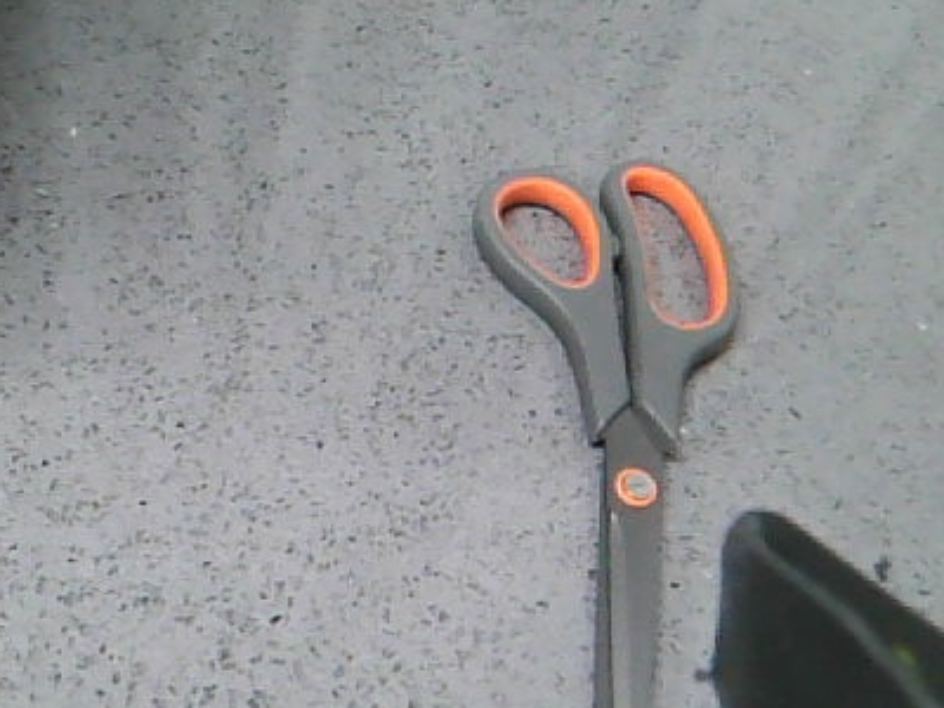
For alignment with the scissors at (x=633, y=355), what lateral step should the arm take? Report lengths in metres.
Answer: 0.074 metres to the right to line up with the scissors at (x=633, y=355).
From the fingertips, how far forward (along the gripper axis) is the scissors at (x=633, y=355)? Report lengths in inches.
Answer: 7.5 inches forward.
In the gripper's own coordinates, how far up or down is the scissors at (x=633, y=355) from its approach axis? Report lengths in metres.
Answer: The up/down move of the end effector in its own frame that lines it up with the scissors at (x=633, y=355) is 0.063 metres down.
